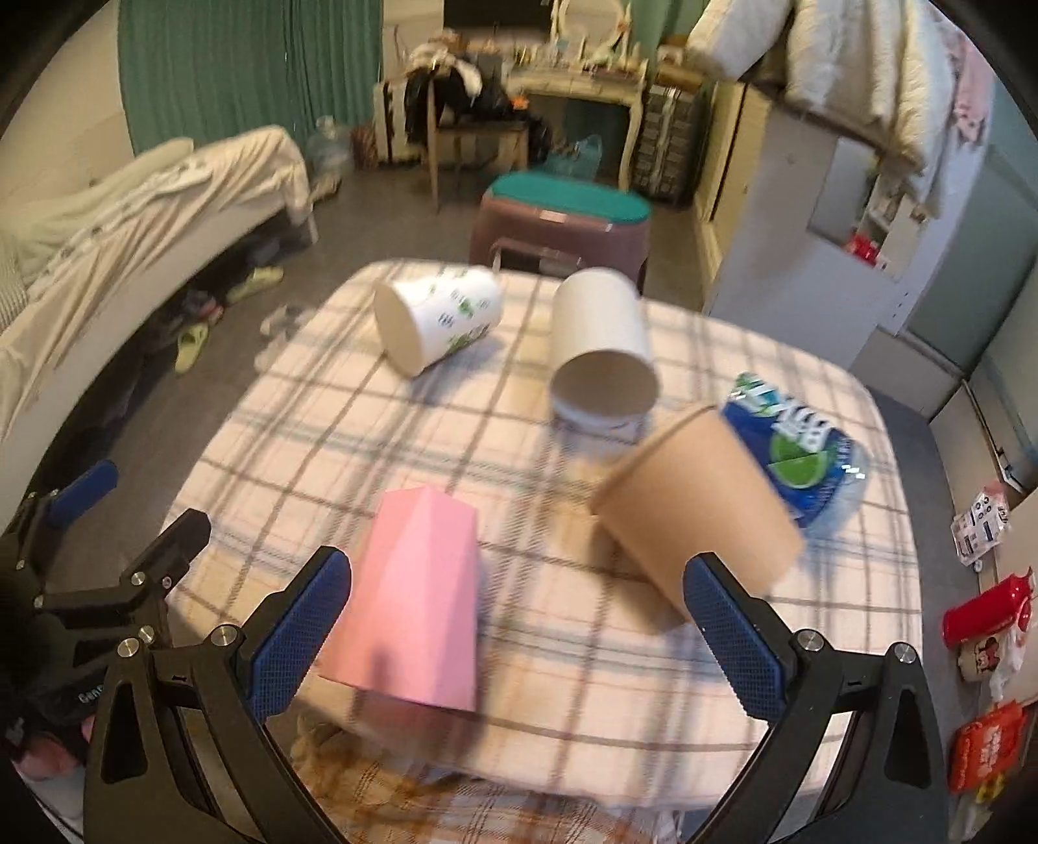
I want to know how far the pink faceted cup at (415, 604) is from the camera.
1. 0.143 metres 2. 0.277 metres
1
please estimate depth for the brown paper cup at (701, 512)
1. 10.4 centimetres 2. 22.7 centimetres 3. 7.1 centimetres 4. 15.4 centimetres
4
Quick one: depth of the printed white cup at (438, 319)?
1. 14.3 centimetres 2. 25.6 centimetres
2
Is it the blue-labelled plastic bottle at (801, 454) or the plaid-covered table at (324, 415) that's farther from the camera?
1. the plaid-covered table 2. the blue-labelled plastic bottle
1
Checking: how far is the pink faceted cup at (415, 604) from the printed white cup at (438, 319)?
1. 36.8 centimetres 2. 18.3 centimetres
2
